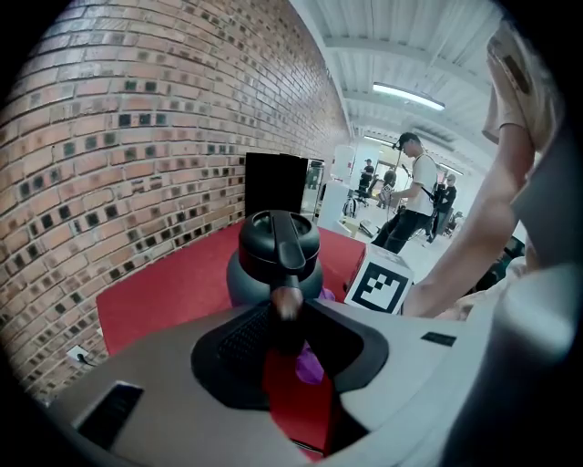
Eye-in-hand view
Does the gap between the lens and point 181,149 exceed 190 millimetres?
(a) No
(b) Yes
(b)
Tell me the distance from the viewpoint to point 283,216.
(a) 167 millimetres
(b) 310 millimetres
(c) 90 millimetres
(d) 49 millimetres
(a)
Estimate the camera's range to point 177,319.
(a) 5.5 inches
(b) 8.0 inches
(b)
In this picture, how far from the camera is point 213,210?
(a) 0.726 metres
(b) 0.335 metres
(a)
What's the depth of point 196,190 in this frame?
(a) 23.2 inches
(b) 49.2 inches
(a)
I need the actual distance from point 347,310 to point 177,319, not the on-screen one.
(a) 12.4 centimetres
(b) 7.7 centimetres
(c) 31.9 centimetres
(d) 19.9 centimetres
(c)
